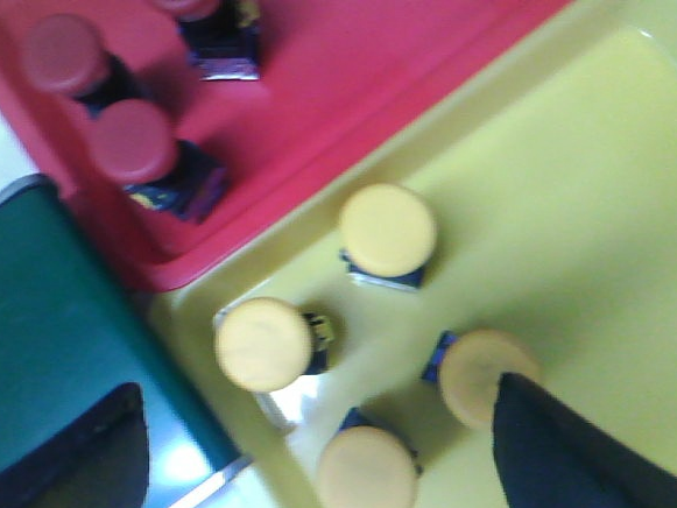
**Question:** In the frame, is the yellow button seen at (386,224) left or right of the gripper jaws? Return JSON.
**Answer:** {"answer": "right"}

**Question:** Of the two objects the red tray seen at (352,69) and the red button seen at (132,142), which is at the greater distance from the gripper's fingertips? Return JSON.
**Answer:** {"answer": "red tray"}

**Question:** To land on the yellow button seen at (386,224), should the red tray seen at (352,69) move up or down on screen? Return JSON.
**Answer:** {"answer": "down"}

